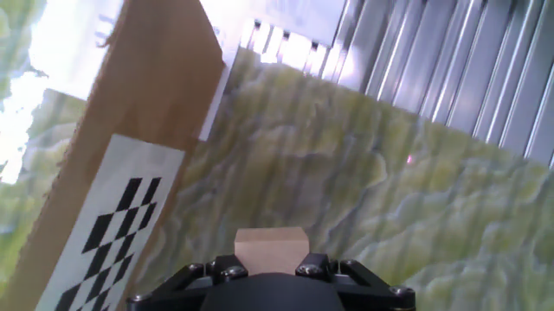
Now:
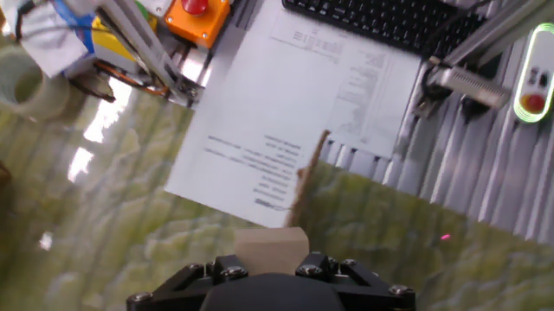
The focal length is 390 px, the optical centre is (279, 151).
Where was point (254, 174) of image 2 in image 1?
hidden
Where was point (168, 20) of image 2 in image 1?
out of view
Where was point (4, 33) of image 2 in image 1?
out of view
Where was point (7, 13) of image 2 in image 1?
out of view
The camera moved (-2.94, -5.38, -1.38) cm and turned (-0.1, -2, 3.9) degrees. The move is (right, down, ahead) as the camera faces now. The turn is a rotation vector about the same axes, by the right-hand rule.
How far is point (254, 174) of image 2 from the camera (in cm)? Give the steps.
Same point in image 1: hidden, so can't triangulate
Estimated depth ~ 62.4 cm
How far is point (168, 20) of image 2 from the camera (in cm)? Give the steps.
Same point in image 1: out of view, so can't triangulate
Estimated depth ~ 60.0 cm
